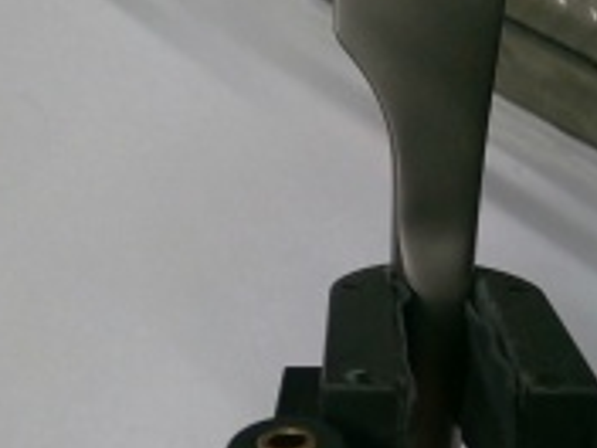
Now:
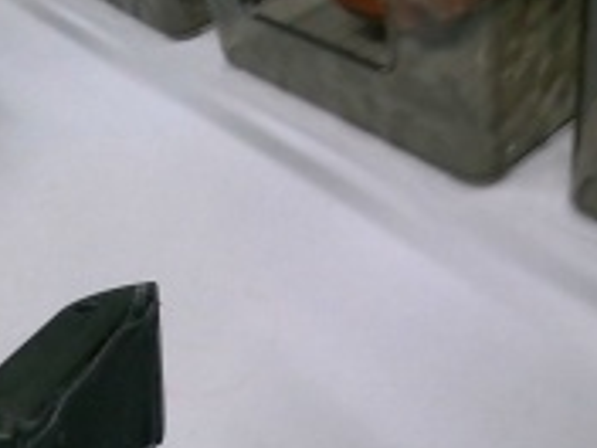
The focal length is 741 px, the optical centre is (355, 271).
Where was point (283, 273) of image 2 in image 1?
[56, 79]
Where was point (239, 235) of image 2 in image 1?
[18, 45]
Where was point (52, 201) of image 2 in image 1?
out of view
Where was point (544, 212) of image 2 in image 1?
out of view
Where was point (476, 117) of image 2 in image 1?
out of view
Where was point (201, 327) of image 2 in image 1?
out of view
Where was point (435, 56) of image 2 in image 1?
out of view
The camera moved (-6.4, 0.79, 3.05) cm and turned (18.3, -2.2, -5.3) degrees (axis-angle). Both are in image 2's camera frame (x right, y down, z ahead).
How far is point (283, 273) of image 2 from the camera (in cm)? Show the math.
In image 1: (56, 79)
Lens distortion: small
Corrected for the turn = (56, 79) rotated by (-18.3, 2.2, 5.3) degrees = (106, 296)
Disparity in x = 106 - 283 = -177 px
Pixels from centre = 106 - 355 = -249 px
Depth = (focal length * move right - pixels from centre * move ahead) / disparity = (741 * (-6.4) - (-249) * 3.05) / (-177) = (-4742.4 - (-759.45)) / (-177) = -3982.95 / (-177) = 22.5 cm
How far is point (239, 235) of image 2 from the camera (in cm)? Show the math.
In image 1: (18, 45)
Lens distortion: small
Corrected for the turn = (18, 45) rotated by (-18.3, 2.2, 5.3) degrees = (77, 263)
Disparity in x = 77 - 239 = -162 px
Pixels from centre = 77 - 355 = -278 px
Depth = (focal length * move right - pixels from centre * move ahead) / disparity = (741 * (-6.4) - (-278) * 3.05) / (-162) = (-4742.4 - (-847.9)) / (-162) = -3894.5 / (-162) = 24.0 cm
